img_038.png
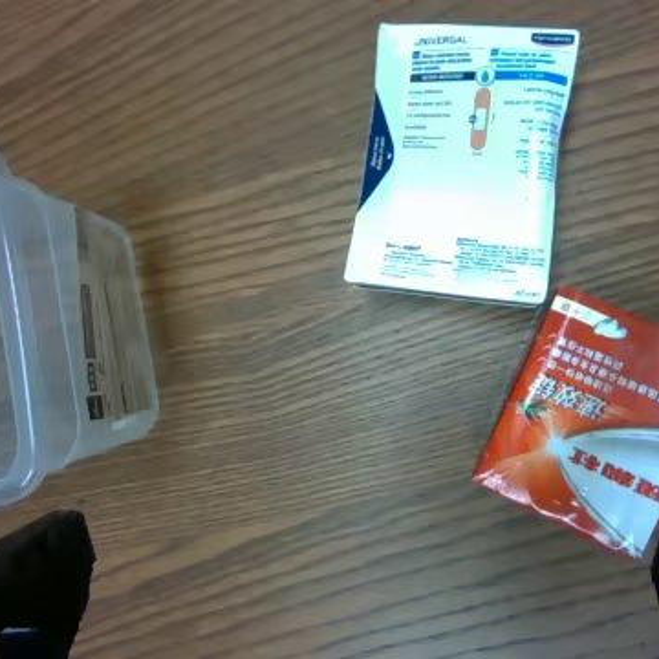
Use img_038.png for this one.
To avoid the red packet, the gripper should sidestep left.
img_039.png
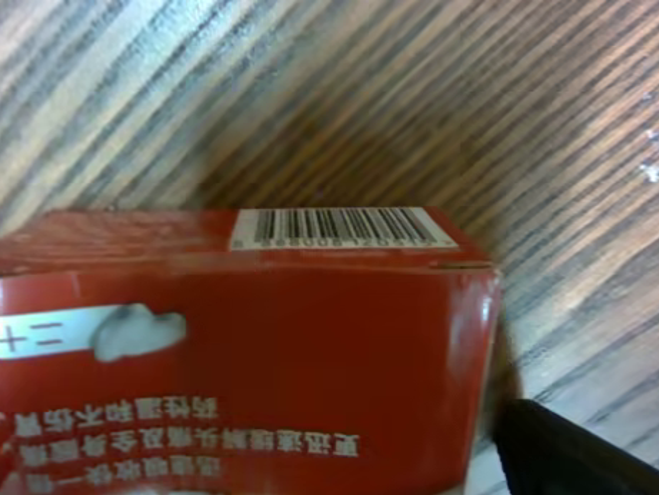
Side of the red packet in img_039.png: left.
